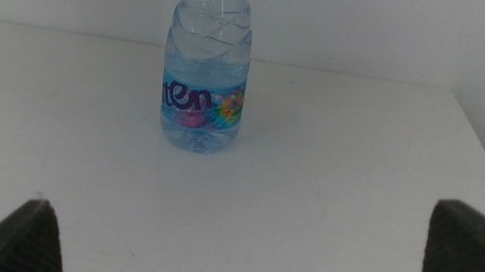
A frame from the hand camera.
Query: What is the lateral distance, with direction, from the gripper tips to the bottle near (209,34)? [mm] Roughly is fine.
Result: 9mm to the left
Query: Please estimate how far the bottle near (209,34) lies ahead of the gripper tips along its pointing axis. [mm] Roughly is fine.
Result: 308mm
